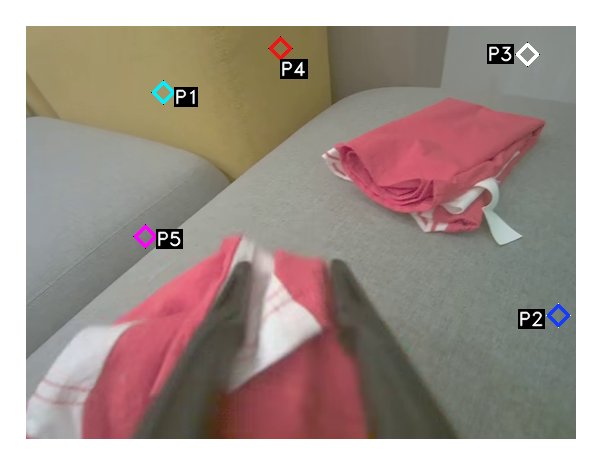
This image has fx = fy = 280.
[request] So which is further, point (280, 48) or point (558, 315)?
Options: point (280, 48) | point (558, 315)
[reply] point (280, 48)
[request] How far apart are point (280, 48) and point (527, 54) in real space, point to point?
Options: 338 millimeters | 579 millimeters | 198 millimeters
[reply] 579 millimeters
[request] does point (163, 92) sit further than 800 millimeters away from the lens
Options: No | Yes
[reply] No
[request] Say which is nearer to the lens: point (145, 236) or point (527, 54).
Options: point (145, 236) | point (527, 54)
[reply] point (145, 236)
